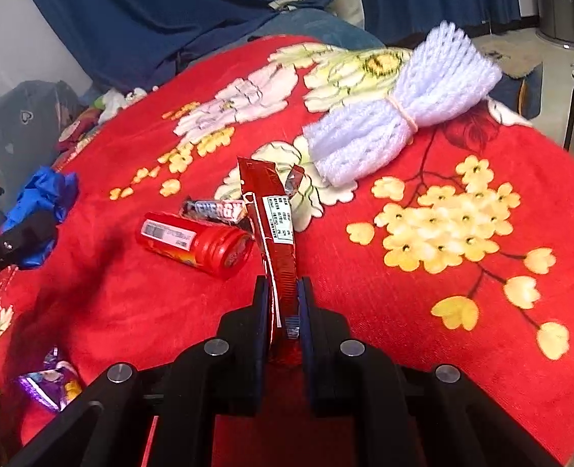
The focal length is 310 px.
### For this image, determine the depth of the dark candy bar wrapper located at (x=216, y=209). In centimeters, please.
21.4 centimeters

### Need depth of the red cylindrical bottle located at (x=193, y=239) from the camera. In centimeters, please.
18.4 centimeters

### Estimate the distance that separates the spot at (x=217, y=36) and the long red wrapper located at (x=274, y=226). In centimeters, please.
143.7 centimeters

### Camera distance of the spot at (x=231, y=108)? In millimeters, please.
346 millimeters

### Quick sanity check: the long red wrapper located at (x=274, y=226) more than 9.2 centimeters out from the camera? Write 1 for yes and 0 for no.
1

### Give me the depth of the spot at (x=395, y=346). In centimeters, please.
11.8 centimeters

